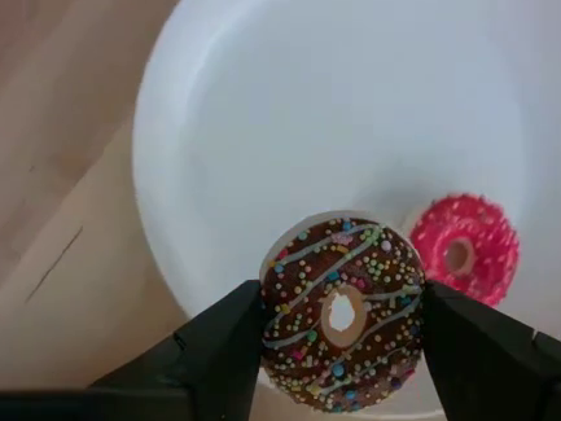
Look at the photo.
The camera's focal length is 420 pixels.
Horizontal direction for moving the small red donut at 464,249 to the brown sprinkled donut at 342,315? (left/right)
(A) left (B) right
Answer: (A)
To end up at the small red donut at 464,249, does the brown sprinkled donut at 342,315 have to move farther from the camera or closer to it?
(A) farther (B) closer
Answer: (A)
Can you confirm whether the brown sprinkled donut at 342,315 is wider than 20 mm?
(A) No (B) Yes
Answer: (B)
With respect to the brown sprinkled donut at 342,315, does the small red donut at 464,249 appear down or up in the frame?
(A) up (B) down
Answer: (A)
